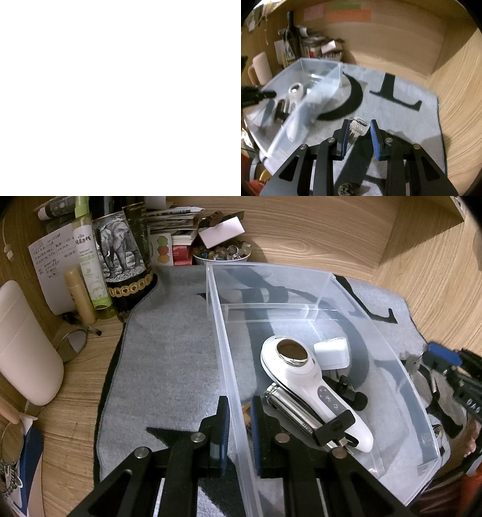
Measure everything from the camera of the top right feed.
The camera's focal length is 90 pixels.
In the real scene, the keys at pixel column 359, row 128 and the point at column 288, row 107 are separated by 0.172 metres, point to point.
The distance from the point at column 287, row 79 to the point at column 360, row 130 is 0.258 metres.
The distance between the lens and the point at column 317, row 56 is 0.352 metres.
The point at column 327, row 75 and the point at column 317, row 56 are 0.253 metres apart.
